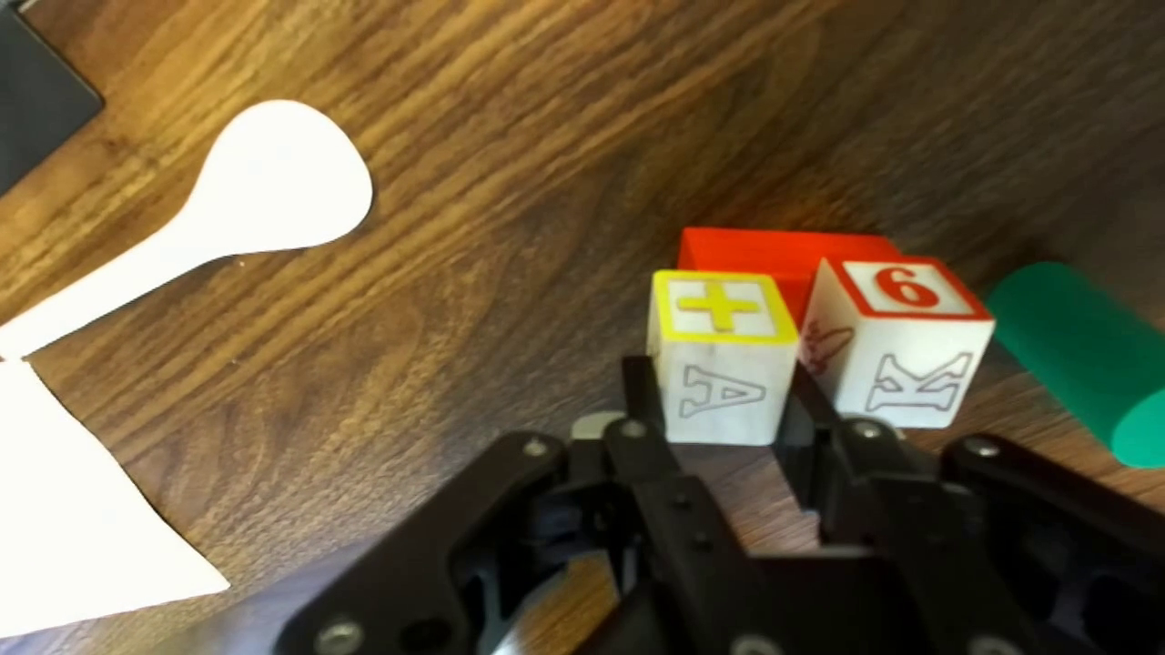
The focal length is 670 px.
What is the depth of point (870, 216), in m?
0.19
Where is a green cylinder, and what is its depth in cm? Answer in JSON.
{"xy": [1074, 335], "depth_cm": 17.6}
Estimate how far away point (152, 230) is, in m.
0.19
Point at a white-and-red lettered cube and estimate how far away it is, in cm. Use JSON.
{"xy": [896, 328], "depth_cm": 14.2}
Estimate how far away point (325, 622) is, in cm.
8.1
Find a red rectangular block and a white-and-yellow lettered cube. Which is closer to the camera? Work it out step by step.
Red rectangular block: pixel (717, 248), depth ≈ 18.1 cm
White-and-yellow lettered cube: pixel (722, 333), depth ≈ 14.4 cm
Depths: 14.4 < 18.1
Answer: white-and-yellow lettered cube
